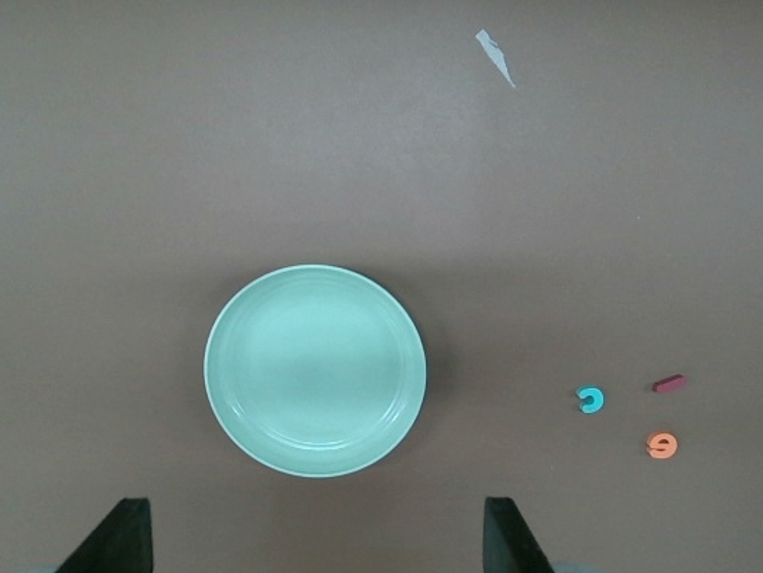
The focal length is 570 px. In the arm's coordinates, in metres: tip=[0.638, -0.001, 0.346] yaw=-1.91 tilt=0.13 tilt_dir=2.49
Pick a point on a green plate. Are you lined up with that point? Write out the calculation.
Green plate: at (316, 371)
Where the gripper would land: (358, 286)
Error right in the picture ≈ -0.041 m
Error up in the picture ≈ -0.082 m
Picture right, in the arm's axes = (cos(yaw), sin(yaw)) = (cos(-1.91), sin(-1.91)) = (-0.333, -0.943)
Picture up, in the arm's axes = (-sin(yaw), cos(yaw)) = (0.943, -0.333)
Move = error right × picture right + error up × picture up = -0.041 × (-0.333, -0.943) + (-0.082) × (0.943, -0.333) = (-0.064, 0.066) m
Target = tip + move = (0.638, -0.001) + (-0.064, 0.066) = (0.574, 0.065) m
Length of the move = √((-0.064)² + 0.066²) = 0.092 m
Lined up (within 0.02 m)? 0.092 ≥ 0.02, so no
